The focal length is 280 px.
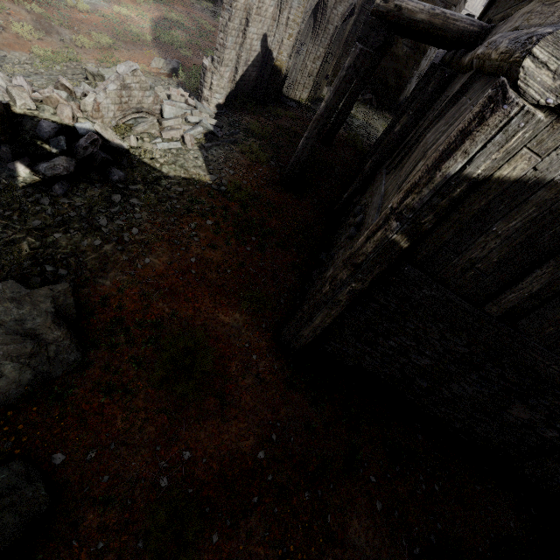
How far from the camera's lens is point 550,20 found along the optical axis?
9.00ft

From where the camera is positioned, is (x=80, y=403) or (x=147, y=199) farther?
(x=147, y=199)

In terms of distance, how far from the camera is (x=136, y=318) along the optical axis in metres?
4.83

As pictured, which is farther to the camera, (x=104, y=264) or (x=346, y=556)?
(x=104, y=264)

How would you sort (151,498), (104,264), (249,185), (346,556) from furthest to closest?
(249,185)
(104,264)
(346,556)
(151,498)

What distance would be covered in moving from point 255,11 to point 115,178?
26.7 ft

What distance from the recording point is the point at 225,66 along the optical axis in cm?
979

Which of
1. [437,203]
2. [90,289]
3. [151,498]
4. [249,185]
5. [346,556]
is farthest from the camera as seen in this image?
[249,185]

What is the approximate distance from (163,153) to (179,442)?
280 inches

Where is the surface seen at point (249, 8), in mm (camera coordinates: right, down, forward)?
(-981, -8831, 9102)

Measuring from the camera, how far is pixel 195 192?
7.29 meters

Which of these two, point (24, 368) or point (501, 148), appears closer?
point (501, 148)

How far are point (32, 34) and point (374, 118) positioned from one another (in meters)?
17.5

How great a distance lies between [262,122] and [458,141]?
1007cm

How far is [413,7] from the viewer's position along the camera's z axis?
5.74m

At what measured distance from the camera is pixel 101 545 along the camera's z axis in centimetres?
323

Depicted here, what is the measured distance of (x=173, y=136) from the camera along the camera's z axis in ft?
27.2

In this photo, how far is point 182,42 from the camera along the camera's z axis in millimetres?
15055

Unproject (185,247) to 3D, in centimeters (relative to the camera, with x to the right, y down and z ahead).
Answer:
(-206, -72, 614)

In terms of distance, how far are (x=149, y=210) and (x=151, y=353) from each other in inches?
135

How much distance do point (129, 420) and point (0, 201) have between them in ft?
16.1

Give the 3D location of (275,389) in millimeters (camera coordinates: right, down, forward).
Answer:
(-86, 1961, 5000)

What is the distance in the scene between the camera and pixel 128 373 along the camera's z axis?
4355 mm
